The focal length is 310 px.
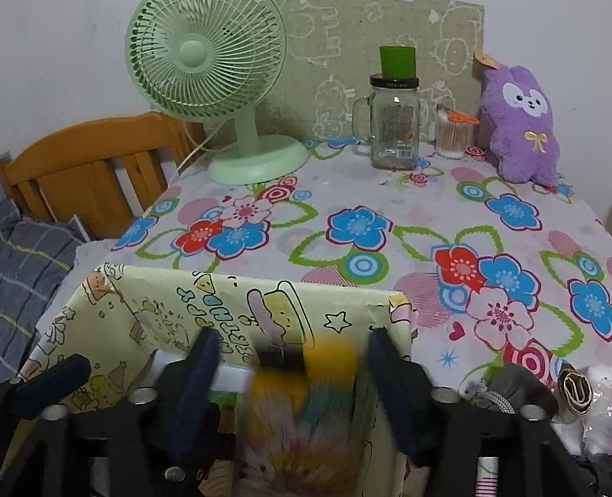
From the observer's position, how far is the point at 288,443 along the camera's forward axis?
15.3 cm

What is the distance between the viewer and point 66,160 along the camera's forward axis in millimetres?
672

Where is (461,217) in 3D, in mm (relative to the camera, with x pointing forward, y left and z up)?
(350, -191, 39)

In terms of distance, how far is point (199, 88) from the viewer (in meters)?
0.34

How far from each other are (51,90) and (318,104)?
0.74 meters

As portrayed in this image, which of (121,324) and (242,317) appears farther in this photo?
(121,324)

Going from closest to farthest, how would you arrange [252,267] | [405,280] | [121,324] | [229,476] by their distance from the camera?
1. [229,476]
2. [121,324]
3. [405,280]
4. [252,267]

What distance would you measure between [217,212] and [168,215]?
0.08 m

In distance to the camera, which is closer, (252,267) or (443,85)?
(252,267)

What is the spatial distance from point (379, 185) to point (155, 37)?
36.3 cm

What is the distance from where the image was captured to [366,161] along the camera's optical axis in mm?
490

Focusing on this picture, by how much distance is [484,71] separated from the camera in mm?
429

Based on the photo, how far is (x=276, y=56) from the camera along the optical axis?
13.17 inches

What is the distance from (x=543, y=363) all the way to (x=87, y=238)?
1060mm

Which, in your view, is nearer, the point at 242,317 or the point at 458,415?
the point at 458,415

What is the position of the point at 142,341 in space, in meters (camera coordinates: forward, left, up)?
(0.211, 0.126, -0.072)

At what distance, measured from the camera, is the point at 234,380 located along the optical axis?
0.20m

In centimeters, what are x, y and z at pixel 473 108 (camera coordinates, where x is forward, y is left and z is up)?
(48.9, -31.8, 26.5)

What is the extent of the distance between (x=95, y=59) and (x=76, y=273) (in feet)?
1.65

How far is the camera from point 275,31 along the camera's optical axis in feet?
1.02

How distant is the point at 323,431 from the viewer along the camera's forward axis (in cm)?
15.3

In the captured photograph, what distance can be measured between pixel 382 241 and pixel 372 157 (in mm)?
189

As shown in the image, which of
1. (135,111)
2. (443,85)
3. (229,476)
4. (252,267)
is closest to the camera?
(229,476)
